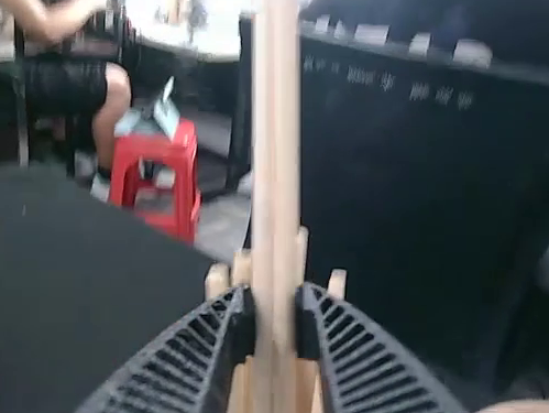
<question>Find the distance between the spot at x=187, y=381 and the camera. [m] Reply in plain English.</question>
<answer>The spot at x=187, y=381 has a depth from the camera of 0.09 meters.</answer>
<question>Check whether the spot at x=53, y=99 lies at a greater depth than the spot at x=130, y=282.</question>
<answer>yes</answer>
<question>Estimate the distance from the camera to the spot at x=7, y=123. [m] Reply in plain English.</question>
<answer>The depth at the spot at x=7, y=123 is 1.41 meters.</answer>
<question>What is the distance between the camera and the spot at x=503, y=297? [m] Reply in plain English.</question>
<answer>In camera coordinates, the spot at x=503, y=297 has a depth of 0.59 meters.</answer>
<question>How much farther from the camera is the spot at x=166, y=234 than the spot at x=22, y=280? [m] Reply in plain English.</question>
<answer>The spot at x=166, y=234 is more remote from the camera than the spot at x=22, y=280 by 0.08 meters.</answer>
